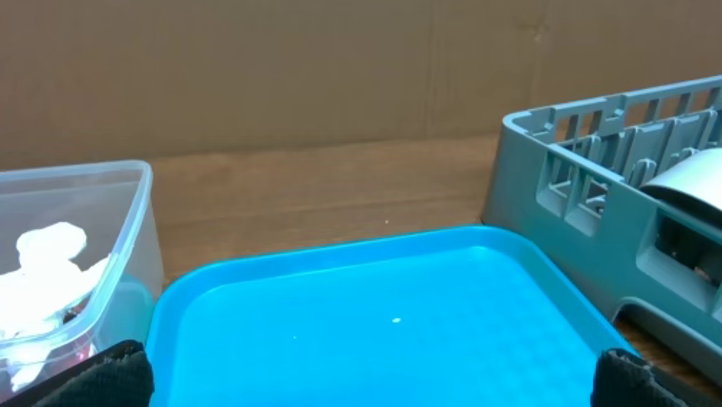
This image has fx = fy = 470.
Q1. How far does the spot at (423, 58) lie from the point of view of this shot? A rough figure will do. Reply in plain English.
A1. The camera sees the spot at (423, 58) at a depth of 23 inches.

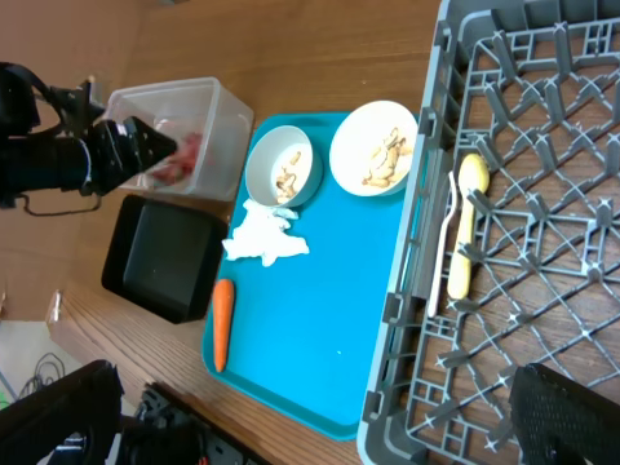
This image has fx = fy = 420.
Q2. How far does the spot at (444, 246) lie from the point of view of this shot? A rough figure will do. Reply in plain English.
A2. The camera sees the spot at (444, 246) at a depth of 18 inches.

